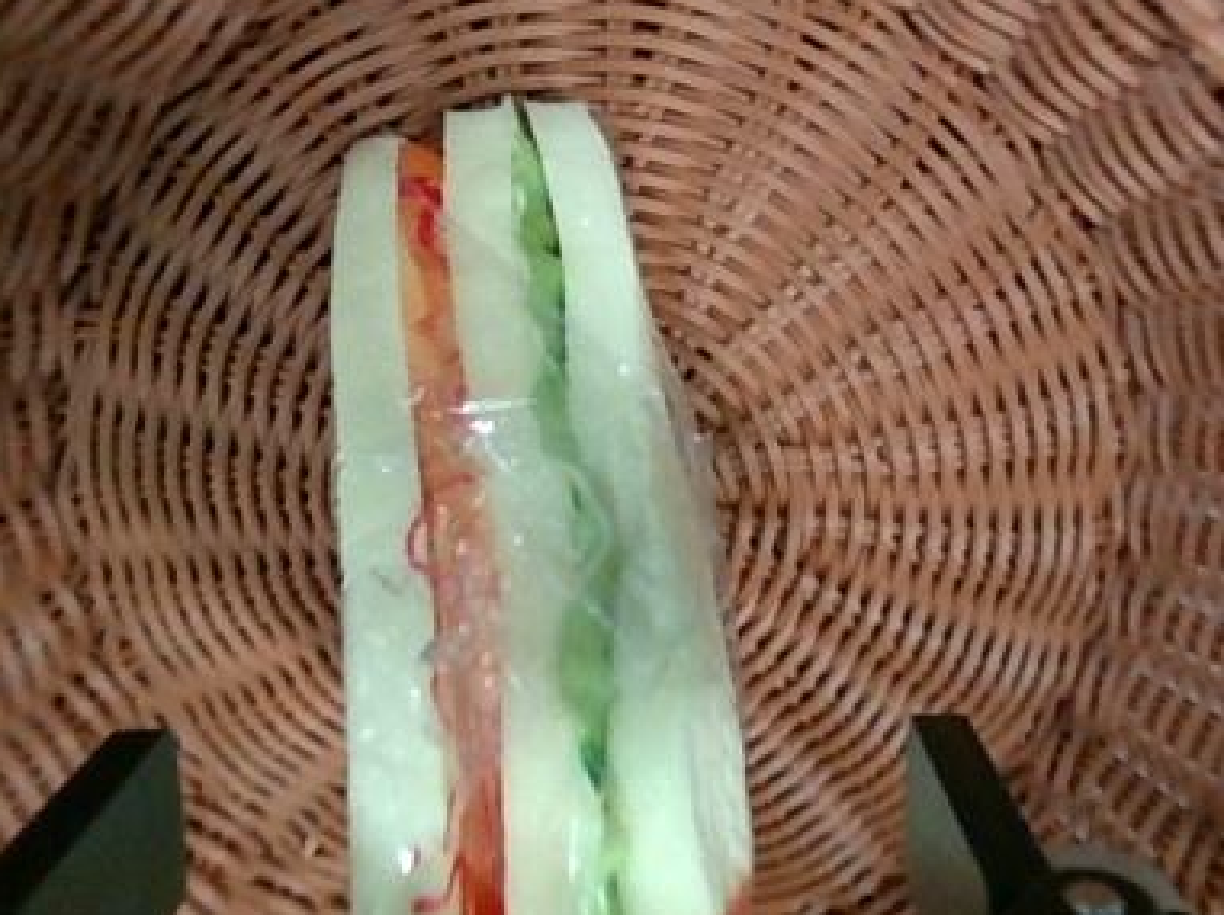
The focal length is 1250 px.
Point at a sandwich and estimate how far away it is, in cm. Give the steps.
Pixel: (531, 640)
Edge pixels: (341, 602), (714, 590)
Size in the image = sqrt((714 - 341)^2 + (602 - 590)^2) = 373 px
Real size ≈ 5.2 cm
Depth = focal length * real size / size in the image = 1250 * 5.2 / 373 = 17.4 cm
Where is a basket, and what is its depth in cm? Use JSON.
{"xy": [1039, 255], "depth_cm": 24.3}
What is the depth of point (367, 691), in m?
0.163
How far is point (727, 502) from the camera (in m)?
0.251
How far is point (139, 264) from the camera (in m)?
0.245
